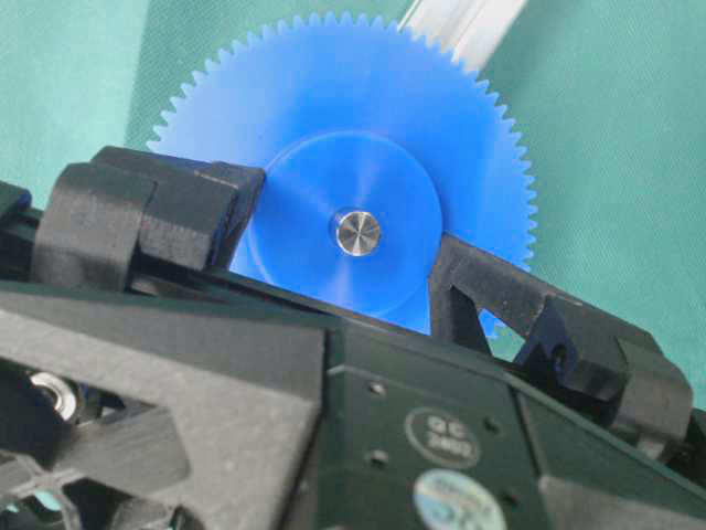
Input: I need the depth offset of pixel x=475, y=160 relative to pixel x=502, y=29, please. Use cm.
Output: -6.2 centimeters
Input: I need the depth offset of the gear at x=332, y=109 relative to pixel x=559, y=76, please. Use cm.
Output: -8.4 centimeters
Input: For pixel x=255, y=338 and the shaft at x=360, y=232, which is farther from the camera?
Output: The shaft at x=360, y=232
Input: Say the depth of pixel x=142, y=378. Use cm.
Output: 9.1 centimeters
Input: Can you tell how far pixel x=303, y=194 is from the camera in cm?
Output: 17.5 centimeters
